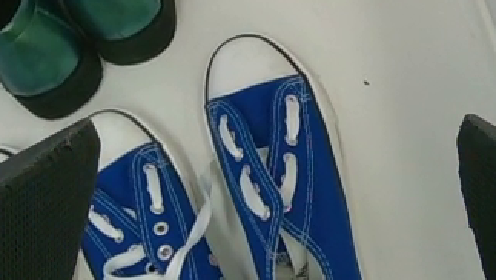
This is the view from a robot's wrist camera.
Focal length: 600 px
Sweeping your eyes right to left across the picture, which one do you see second, the blue canvas sneaker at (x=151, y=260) or the shoe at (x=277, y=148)?
Options: the blue canvas sneaker | the shoe
Answer: the blue canvas sneaker
If this photo were flipped left-to-right, would the shoe be to the right or left of the blue canvas sneaker?
Options: right | left
Answer: left
